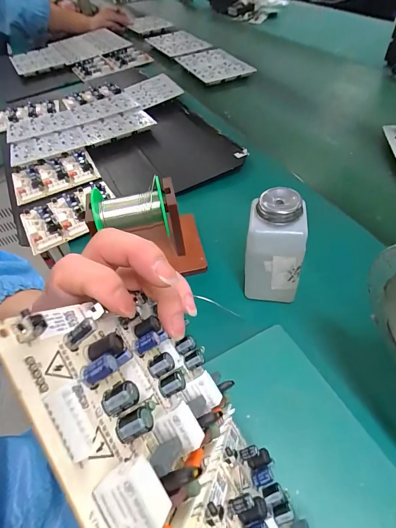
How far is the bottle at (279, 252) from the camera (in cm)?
29.5
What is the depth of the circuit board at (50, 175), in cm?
52.4
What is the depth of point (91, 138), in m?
0.584
